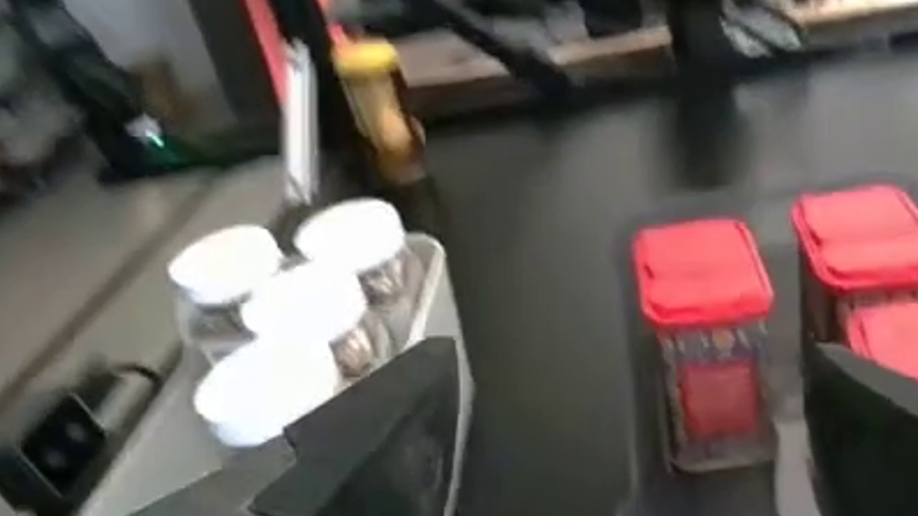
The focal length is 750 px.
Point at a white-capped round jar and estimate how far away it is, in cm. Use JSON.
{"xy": [352, 237], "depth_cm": 33.8}
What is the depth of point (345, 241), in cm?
33.5
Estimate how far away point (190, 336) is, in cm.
34.4
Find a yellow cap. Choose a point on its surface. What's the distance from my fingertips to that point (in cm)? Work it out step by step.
Where the fingertips would meet: pixel (638, 374), depth ≈ 10.9 cm
Yellow cap: pixel (366, 56), depth ≈ 62.9 cm
Ahead = object depth - fingertip depth = 62.9 - 10.9 = 52.0 cm
Right of the fingertips ≈ -17.7 cm
Down from the fingertips ≈ -17.7 cm
Straight-line distance = √(ahead² + right² + down²) = √(52.0² + (-17.7)² + (-17.7)²) = 57.7 cm
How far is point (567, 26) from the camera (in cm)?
109.6
